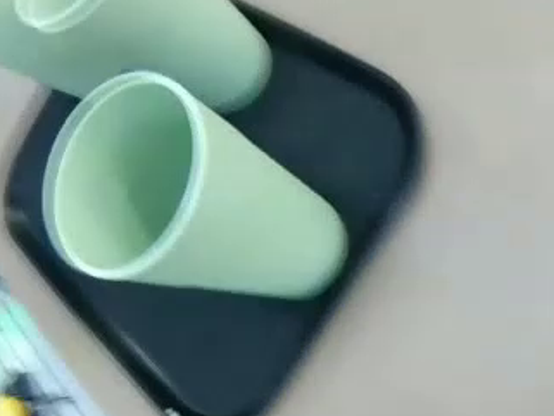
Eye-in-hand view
**Question:** Along the viewing direction, how far away is the point at x=354, y=185?
**Answer:** 378mm

**Question:** Depth of the point at x=425, y=19 from the viewer?
**Answer:** 386mm

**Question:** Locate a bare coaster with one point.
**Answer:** I can't spot any bare coaster.

**Question:** Is the cups @ x=190, y=204 nearer to the point the photo was taken from than the point at x=439, y=45? Yes or no?
**Answer:** yes

